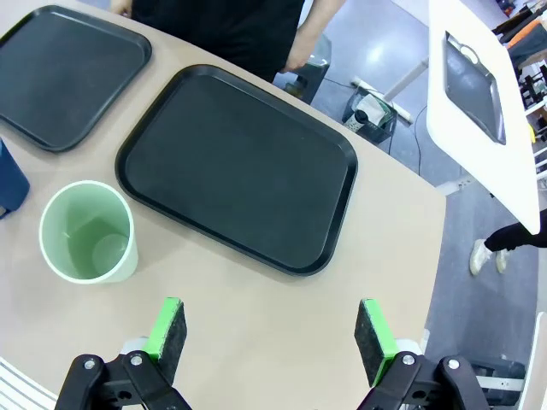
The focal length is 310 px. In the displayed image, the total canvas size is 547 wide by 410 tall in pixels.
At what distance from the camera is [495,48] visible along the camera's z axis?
1061 mm

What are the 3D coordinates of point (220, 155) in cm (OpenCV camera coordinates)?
(-8.2, -8.6, 45.5)

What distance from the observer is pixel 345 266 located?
0.479 metres

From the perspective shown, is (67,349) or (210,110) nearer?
(67,349)

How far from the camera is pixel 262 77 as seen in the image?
66.2 cm

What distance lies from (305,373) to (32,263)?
1.377 ft

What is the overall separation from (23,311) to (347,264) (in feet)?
1.616

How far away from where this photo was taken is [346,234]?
49.4cm

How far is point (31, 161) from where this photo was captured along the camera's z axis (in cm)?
35.5

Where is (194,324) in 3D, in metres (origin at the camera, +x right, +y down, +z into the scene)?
(-0.106, 0.149, 0.383)

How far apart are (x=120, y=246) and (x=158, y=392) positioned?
1.146 ft

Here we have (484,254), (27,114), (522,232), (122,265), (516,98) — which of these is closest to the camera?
(122,265)

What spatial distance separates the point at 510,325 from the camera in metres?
1.785

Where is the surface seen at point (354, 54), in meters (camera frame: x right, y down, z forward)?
(0.548, -1.084, 1.887)

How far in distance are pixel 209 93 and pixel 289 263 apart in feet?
0.988

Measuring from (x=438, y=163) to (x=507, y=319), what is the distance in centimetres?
134.1

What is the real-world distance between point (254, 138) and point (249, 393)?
0.382 meters

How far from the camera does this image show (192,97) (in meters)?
0.466

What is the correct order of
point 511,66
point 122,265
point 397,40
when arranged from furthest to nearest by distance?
point 397,40 > point 511,66 > point 122,265

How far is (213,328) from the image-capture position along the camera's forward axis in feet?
1.277

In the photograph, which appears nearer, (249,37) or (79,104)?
(79,104)

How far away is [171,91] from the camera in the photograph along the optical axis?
1.488 feet

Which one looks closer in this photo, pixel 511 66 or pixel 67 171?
pixel 67 171
